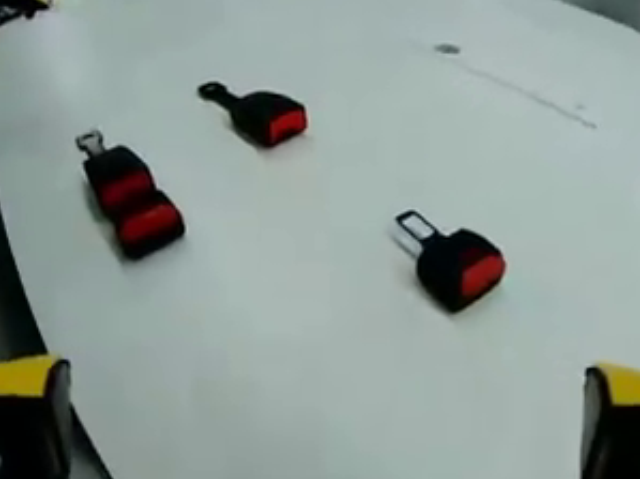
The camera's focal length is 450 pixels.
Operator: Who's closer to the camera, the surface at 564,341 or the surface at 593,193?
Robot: surface at 564,341
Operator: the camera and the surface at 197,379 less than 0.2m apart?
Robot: No
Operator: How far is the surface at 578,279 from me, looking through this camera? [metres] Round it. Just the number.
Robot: 0.31
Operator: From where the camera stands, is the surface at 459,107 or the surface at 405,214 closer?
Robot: surface at 405,214
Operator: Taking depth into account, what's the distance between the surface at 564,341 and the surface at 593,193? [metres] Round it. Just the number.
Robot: 0.18
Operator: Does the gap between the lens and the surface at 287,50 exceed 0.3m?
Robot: Yes
